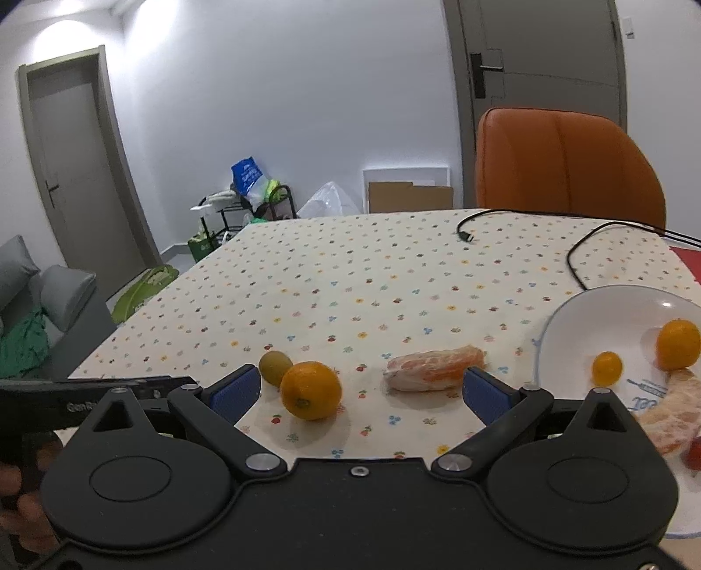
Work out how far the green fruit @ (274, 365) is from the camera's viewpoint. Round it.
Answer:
23 cm
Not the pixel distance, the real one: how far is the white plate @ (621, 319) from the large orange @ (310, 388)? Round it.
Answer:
24 cm
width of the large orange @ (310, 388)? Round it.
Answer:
4 cm
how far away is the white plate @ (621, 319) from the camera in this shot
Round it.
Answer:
20 cm
